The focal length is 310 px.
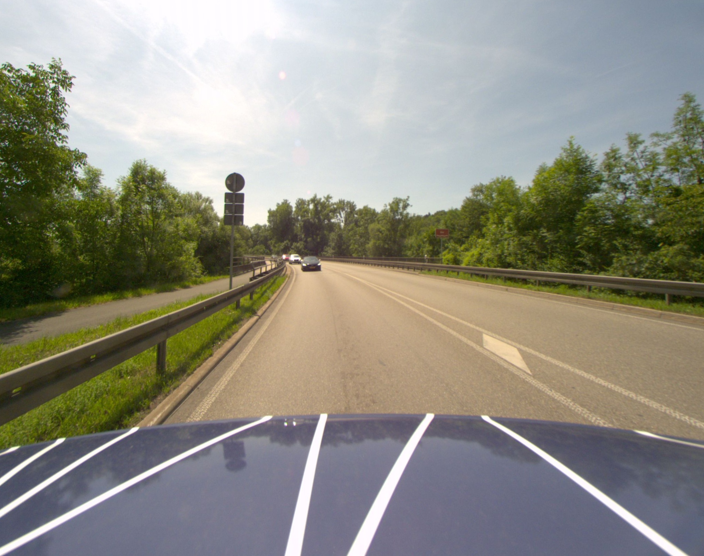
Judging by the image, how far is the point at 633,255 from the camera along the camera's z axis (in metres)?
11.5

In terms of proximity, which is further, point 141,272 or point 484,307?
point 141,272

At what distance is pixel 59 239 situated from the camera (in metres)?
8.15

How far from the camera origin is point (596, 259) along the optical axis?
12.6 meters

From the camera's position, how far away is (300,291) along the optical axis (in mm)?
14272

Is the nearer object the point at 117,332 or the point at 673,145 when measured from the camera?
the point at 117,332

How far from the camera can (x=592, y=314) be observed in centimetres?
853

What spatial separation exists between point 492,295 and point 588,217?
5099 millimetres

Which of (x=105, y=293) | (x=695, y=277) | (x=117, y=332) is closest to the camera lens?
(x=117, y=332)

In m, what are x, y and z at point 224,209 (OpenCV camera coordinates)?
(-3.91, -2.08, 9.09)

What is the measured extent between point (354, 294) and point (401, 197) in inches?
1614

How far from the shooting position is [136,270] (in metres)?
13.3

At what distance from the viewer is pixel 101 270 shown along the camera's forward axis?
10.8m

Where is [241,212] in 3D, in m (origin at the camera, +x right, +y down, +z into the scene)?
(-3.39, -1.99, 9.17)

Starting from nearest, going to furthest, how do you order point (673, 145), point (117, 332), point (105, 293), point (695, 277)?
point (117, 332)
point (695, 277)
point (105, 293)
point (673, 145)

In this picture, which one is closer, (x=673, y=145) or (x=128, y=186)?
(x=128, y=186)

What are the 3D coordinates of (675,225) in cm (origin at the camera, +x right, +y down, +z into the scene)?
(944, -160, 1012)

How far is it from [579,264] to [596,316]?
18.5 feet

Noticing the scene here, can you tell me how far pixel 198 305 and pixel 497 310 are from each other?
27.7 feet

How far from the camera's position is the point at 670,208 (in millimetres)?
12114

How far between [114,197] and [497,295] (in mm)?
16218

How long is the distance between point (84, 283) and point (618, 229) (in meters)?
20.4

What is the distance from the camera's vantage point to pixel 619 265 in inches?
427
